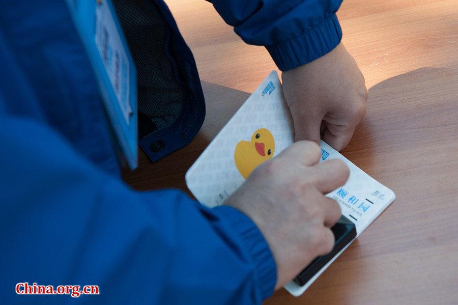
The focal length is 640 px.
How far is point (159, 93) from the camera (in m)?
0.836
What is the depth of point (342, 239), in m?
0.686
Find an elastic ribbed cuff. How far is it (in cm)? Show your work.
Location: (254, 248)
Opposite edges: (228, 205), (273, 290)
Apparent span = √((273 - 228)² + (290 - 205)²) = 96 px
Real span ≈ 9.0 cm
Depth = focal length · real span / apparent span = 640 · 9.0 / 96 = 60.0 cm
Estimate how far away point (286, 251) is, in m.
0.614
